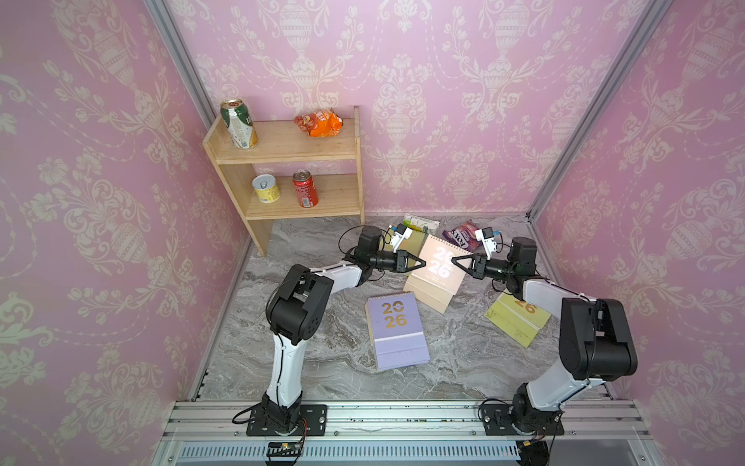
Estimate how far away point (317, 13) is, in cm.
72.5
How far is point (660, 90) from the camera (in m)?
0.71
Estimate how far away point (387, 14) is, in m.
0.73
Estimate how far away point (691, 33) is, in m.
0.64
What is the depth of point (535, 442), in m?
0.72
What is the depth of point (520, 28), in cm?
74.6
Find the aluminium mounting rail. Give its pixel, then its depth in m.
(390, 433), 0.741 m
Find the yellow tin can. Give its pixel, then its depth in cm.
(265, 186), 93.8 cm
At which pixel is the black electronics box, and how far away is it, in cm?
(274, 449), 74.6 cm
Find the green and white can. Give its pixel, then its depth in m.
(235, 114), 0.711 m
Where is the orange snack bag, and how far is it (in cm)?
(327, 123), 77.9 cm
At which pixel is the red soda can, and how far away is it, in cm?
(306, 187), 88.3 cm
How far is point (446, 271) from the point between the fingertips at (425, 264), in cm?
6.4
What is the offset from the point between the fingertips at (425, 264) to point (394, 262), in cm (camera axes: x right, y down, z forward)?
-9.9, -0.9, -4.0
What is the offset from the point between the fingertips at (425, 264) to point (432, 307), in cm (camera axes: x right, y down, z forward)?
2.8, 13.9, 3.6
